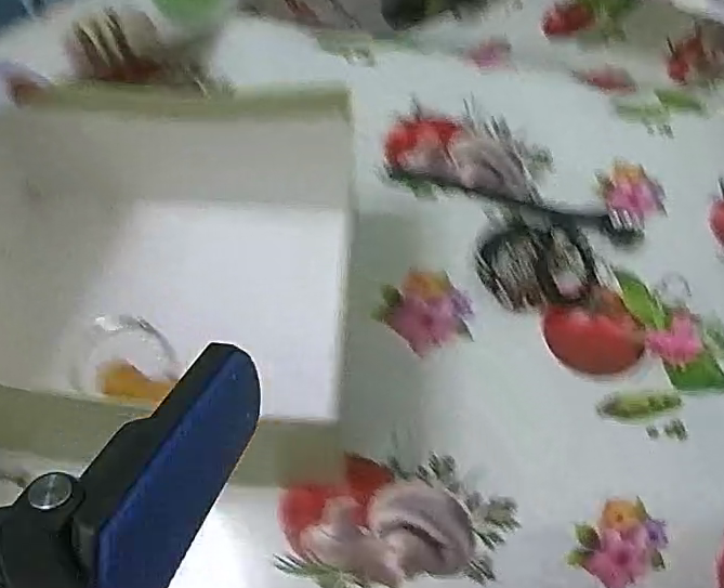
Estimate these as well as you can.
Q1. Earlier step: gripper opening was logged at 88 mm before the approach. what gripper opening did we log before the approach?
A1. The gripper opening was logged at 88 mm.

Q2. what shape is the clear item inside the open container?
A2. round, ring-like

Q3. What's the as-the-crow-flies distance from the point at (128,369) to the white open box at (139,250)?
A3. 0.087 metres

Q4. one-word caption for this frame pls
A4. Tabletop

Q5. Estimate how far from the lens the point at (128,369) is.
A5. 0.354 metres

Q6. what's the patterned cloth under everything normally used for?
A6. covering a table

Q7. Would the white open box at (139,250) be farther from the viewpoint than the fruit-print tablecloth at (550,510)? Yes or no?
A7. yes

